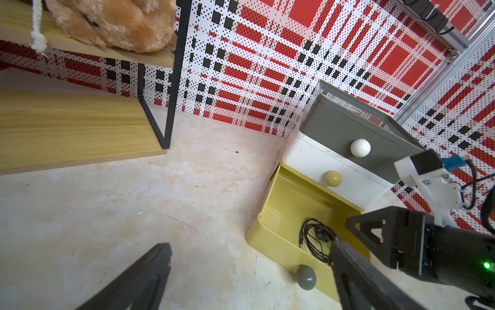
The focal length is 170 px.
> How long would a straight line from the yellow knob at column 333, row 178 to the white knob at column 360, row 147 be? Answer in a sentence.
As the crow flies, the yellow knob at column 333, row 178 to the white knob at column 360, row 147 is 0.070 m.
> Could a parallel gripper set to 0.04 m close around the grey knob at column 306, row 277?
Yes
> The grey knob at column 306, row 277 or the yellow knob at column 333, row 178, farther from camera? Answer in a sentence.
Of the grey knob at column 306, row 277 and the yellow knob at column 333, row 178, the camera is farther from the yellow knob.
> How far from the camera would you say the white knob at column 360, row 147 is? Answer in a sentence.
The white knob at column 360, row 147 appears at a camera distance of 0.283 m.
